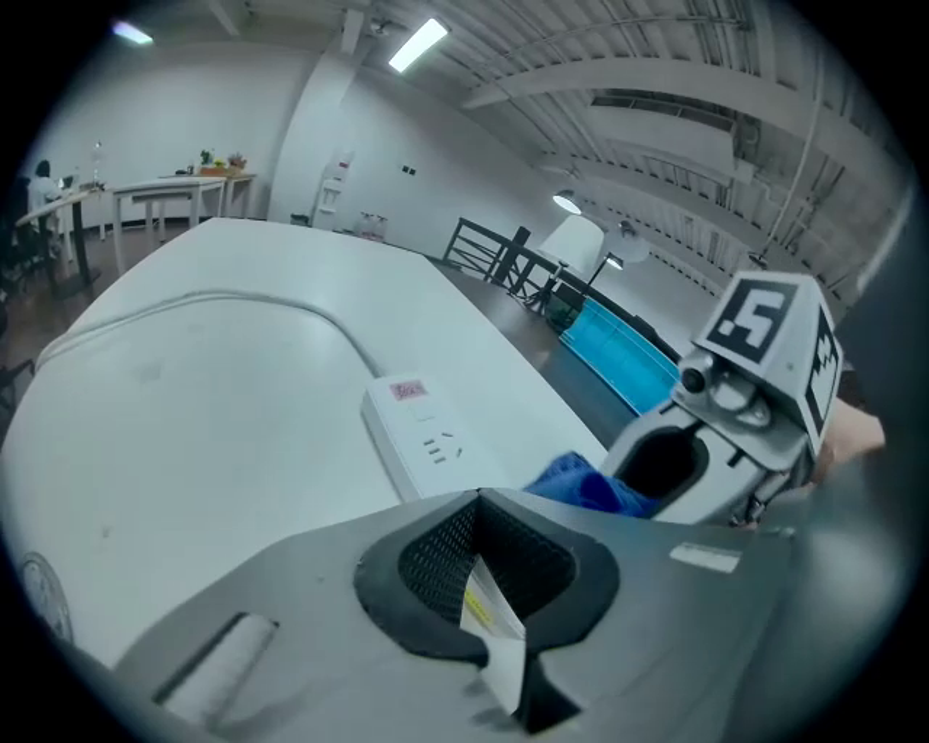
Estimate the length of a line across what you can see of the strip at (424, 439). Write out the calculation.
True span: about 5.8 cm
Endpoints: (382, 459), (463, 422)
Apparent span = sqrt((463 - 382)^2 + (459 - 422)^2) = 89 px
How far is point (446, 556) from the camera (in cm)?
7.0
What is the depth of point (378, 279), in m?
0.345
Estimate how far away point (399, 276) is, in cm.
39.9
